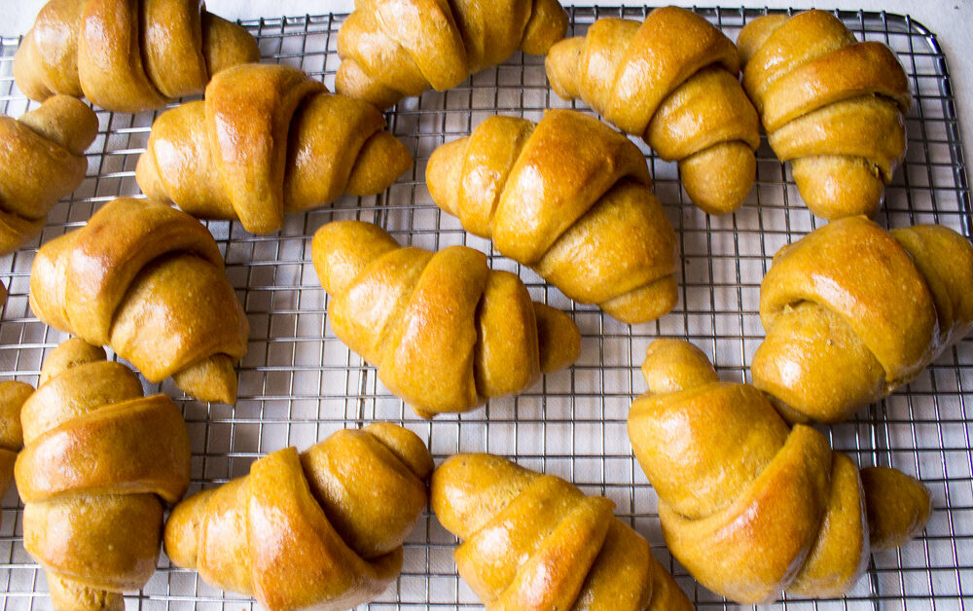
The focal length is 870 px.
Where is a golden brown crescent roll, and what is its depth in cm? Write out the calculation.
Position in the image: (760, 485)
Endpoints: (634, 401), (865, 558)
Span in the image = √((865 − 634)² + (558 − 401)²) = 279 px
True span ≈ 9.7 cm
Depth = focal length × true span / span in the image = 870 × 9.7 / 279 = 30.2 cm
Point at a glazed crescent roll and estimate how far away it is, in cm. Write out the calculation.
Position in the image: (268, 148)
Endpoints: (139, 158), (400, 142)
Span in the image = √((400 − 139)² + (158 − 142)²) = 261 px
True span ≈ 10.3 cm
Depth = focal length × true span / span in the image = 870 × 10.3 / 261 = 34.3 cm
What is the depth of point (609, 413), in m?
0.345
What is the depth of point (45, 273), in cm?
33.4
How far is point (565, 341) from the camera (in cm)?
32.8
